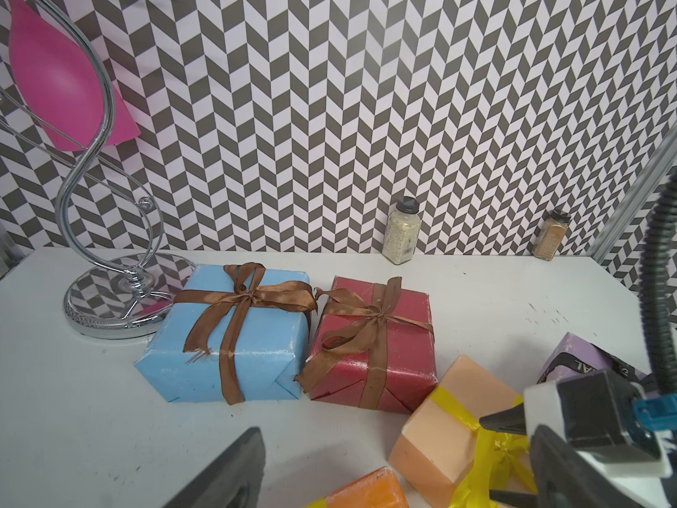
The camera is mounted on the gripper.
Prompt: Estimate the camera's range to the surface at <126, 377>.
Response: The surface at <126, 377> sits about 35.1 cm away.

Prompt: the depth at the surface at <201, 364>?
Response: It's 29.2 cm away.

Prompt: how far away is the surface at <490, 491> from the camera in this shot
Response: Estimated at 21.8 cm.

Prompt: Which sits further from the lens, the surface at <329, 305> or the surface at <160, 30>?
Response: The more distant is the surface at <160, 30>.

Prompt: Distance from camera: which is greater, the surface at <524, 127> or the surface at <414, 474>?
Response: the surface at <524, 127>

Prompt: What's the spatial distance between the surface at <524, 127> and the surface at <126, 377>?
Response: Roughly 69.5 cm in a straight line.

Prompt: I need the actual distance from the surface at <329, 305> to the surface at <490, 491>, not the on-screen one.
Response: I'd say 22.4 cm.

